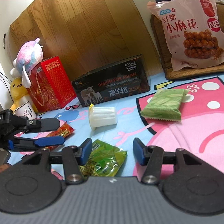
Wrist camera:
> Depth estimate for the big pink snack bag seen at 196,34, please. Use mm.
240
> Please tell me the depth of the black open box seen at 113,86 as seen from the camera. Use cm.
31.6
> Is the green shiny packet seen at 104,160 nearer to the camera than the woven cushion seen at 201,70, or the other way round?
green shiny packet
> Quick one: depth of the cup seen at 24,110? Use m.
0.463
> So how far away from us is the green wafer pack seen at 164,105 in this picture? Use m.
0.176
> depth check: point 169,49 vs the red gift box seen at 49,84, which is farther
red gift box seen at 49,84
